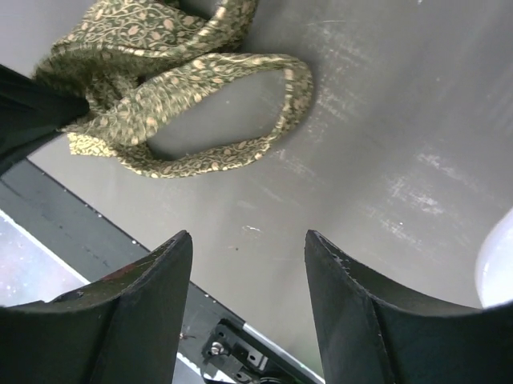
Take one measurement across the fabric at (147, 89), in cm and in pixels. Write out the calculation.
Real span: about 18.6 cm
Opposite edges: (55, 89), (312, 89)
Span in the image = 312 - 55 = 257 px
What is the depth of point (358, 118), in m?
0.208
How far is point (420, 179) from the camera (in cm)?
20.5
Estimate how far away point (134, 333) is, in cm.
7.5
